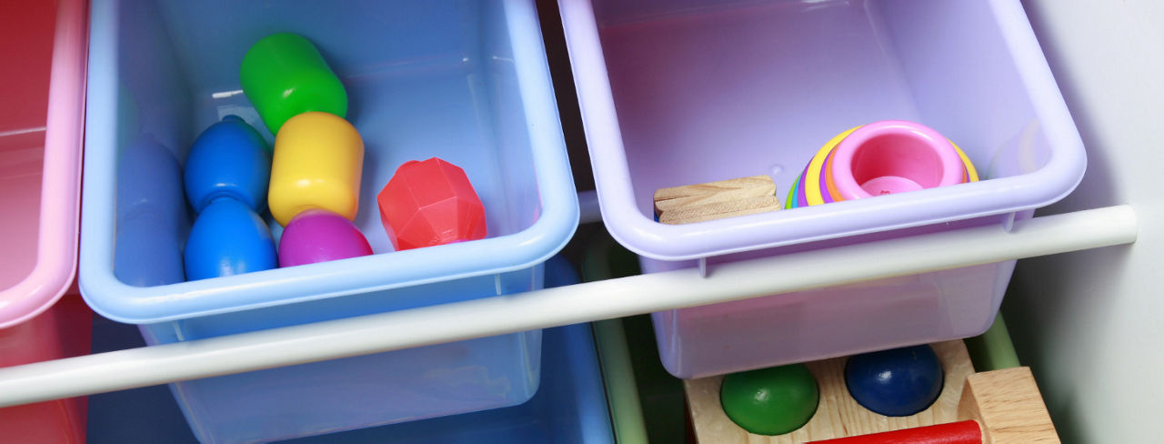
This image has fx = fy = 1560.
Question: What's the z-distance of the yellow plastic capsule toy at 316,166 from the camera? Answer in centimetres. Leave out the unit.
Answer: 72.1

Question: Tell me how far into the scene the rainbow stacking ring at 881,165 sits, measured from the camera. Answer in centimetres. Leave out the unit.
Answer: 72.1

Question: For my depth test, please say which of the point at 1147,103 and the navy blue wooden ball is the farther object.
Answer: navy blue wooden ball

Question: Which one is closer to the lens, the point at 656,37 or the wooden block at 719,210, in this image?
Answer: wooden block at 719,210

